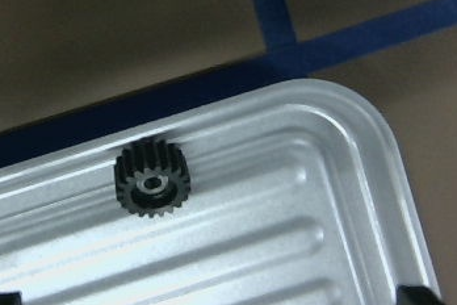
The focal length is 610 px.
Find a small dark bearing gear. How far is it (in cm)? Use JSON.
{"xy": [150, 170], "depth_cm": 17.2}
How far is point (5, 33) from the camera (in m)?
0.189
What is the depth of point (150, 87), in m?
0.190
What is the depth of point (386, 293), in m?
0.193
